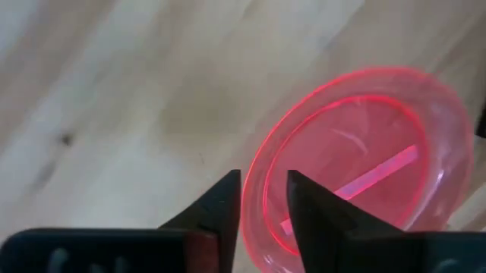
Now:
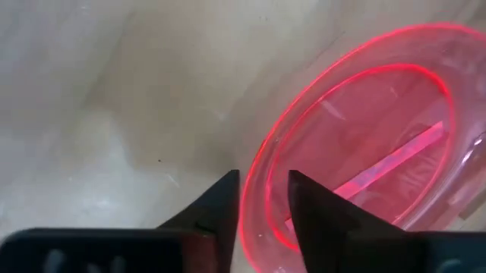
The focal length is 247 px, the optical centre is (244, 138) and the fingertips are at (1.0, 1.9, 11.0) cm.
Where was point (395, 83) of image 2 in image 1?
[378, 110]
